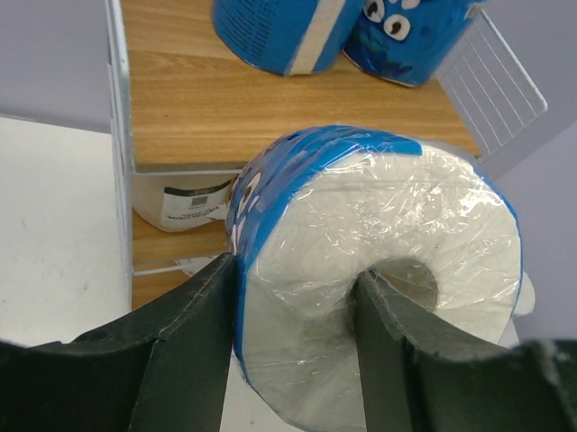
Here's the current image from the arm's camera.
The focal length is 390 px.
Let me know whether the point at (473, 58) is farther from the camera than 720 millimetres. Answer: Nope
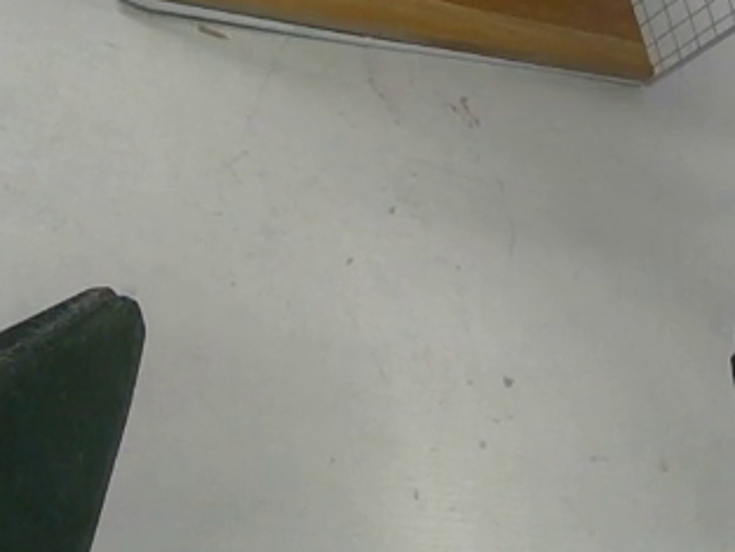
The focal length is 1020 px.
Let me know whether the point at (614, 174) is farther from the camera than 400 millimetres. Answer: Yep
